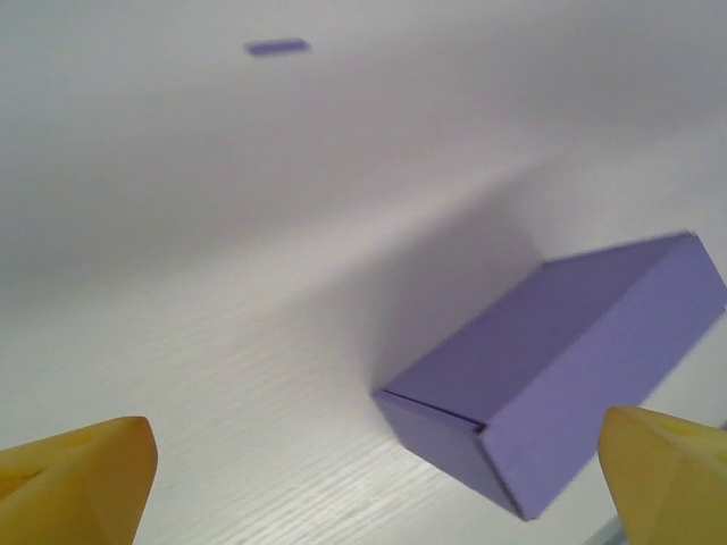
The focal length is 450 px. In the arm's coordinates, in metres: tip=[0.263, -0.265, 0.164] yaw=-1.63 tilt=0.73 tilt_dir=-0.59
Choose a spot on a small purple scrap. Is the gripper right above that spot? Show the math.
Small purple scrap: pixel (286, 45)
Going straight down, the gripper lands at: (249, 379)
Gap right in the picture ~ 0.013 m
Gap up in the picture ~ 0.189 m
Picture right, in the arm's axes = (cos(yaw), sin(yaw)) = (cos(-1.63), sin(-1.63)) = (-0.059, -0.998)
Picture up, in the arm's axes = (-sin(yaw), cos(yaw)) = (0.998, -0.059)
Move = gap right * picture right + gap up * picture up = 0.013 * (-0.059, -0.998) + 0.189 * (0.998, -0.059) = (0.188, -0.024) m
New position = tip + move = (0.263, -0.265) + (0.188, -0.024) = (0.451, -0.289) m
Distance to move = sqrt(0.188**2 + (-0.024)**2) = 0.190 m
Lined up (within 0.02 m)? 0.190 >= 0.02, so no
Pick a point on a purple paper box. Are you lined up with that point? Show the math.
Purple paper box: pixel (503, 405)
Going straight down, the gripper lands at: (249, 379)
Gap right in the picture ~ 0.077 m
Gap up in the picture ~ -0.003 m
Picture right, in the arm's axes = (cos(yaw), sin(yaw)) = (cos(-1.63), sin(-1.63)) = (-0.059, -0.998)
Picture up, in the arm's axes = (-sin(yaw), cos(yaw)) = (0.998, -0.059)
Move = gap right * picture right + gap up * picture up = 0.077 * (-0.059, -0.998) + (-0.003) * (0.998, -0.059) = (-0.008, -0.077) m
New position = tip + move = (0.263, -0.265) + (-0.008, -0.077) = (0.255, -0.342) m
Distance to move = sqrt((-0.008)**2 + (-0.077)**2) = 0.077 m
Lined up (within 0.02 m)? 0.077 >= 0.02, so no
